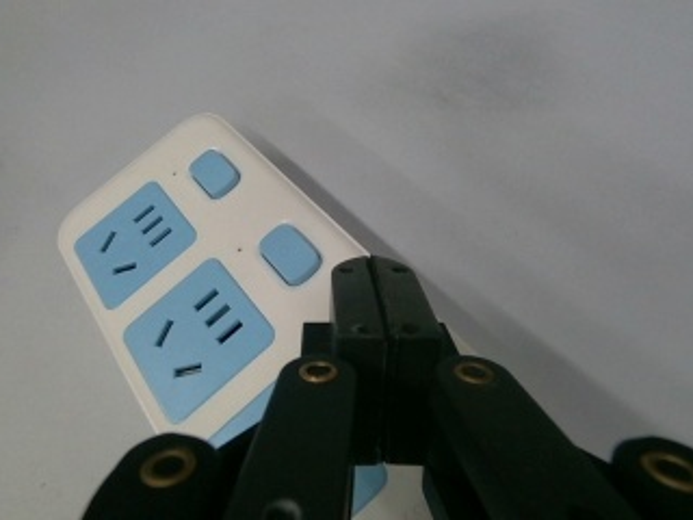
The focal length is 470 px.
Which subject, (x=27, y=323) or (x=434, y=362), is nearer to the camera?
(x=434, y=362)

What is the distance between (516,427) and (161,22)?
27.4cm

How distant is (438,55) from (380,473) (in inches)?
6.45

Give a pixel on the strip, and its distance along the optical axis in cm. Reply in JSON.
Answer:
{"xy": [176, 315], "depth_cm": 12.7}

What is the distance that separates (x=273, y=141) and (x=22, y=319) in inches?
4.83

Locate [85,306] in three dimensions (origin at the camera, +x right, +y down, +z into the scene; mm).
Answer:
(-100, 18, 174)

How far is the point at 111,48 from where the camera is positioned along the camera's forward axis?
25.3 cm

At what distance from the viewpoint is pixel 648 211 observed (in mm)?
140

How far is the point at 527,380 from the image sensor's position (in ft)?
0.420

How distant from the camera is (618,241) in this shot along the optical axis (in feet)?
0.455

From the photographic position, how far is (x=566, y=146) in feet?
0.514

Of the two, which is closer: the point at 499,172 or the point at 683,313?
the point at 683,313

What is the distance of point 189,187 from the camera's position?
0.148 meters

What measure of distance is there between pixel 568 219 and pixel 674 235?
0.027 metres

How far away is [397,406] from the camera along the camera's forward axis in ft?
0.254

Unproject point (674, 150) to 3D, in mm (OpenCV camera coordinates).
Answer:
(99, -33, 147)

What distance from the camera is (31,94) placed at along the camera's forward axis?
9.95 inches

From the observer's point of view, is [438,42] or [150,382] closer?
[150,382]
